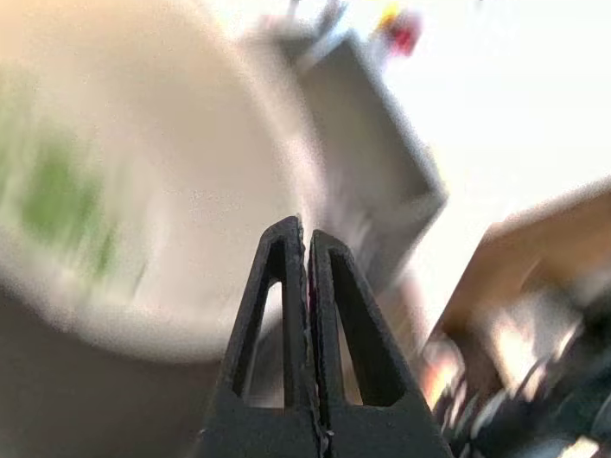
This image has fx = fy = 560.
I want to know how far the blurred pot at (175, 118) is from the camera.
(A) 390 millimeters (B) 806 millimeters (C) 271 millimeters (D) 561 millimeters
(A) 390 millimeters

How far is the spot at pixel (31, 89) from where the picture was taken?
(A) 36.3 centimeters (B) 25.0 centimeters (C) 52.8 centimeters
(A) 36.3 centimeters

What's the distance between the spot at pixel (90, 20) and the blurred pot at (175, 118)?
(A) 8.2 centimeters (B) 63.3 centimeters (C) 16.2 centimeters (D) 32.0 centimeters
(A) 8.2 centimeters

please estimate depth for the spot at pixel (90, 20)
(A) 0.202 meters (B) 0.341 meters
(B) 0.341 meters

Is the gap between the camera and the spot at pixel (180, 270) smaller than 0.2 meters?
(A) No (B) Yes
(A) No

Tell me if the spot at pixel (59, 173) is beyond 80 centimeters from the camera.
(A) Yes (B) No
(B) No

